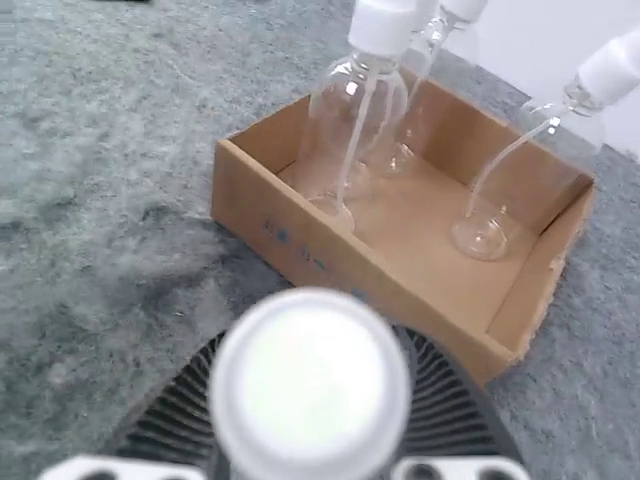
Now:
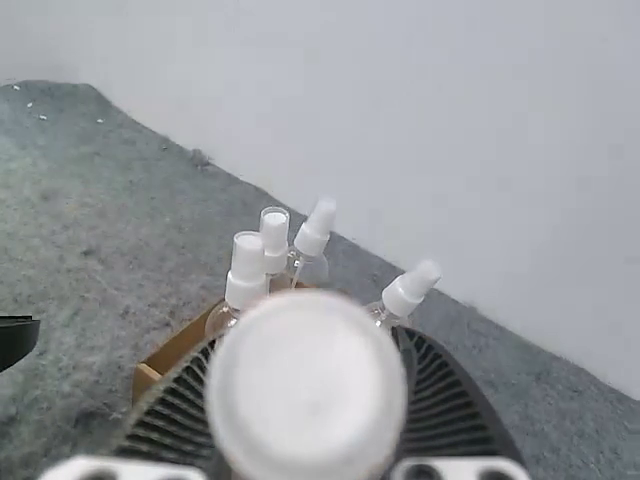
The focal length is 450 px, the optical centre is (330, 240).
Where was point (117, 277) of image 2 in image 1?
[192, 65]
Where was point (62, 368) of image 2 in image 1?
[128, 155]
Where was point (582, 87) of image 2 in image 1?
out of view
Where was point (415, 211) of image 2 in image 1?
[577, 15]
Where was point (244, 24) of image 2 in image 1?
out of view
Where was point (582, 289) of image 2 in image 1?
out of view
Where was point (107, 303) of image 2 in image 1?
[180, 91]
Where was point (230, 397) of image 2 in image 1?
moved
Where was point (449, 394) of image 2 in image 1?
on the gripper
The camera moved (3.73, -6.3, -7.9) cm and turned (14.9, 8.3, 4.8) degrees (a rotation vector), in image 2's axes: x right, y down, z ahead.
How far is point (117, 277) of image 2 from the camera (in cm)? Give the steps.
Same point in image 1: (192, 65)
Lens distortion: small
Corrected for the turn = (192, 65) rotated by (-14.9, -8.3, -4.8) degrees = (118, 198)
Shift in y = 198 - 277 = -79 px
Pixels from centre = 198 - 240 = -42 px
Depth = (focal length * move down - pixels from centre * move ahead) / shift = (450 * (-6.3) - (-42) * (-7.9)) / (-79) = (-2835 - 331.8) / (-79) = -3166.8 / (-79) = 40.1 cm
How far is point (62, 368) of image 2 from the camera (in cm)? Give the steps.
Same point in image 1: (128, 155)
Lens distortion: small
Corrected for the turn = (128, 155) rotated by (-14.9, -8.3, -4.8) degrees = (44, 292)
Shift in y = 292 - 368 = -76 px
Pixels from centre = 292 - 240 = 52 px
Depth = (focal length * move down - pixels from centre * move ahead) / shift = (450 * (-6.3) - 52 * (-7.9)) / (-76) = (-2835 - (-410.8)) / (-76) = -2424.2 / (-76) = 31.9 cm
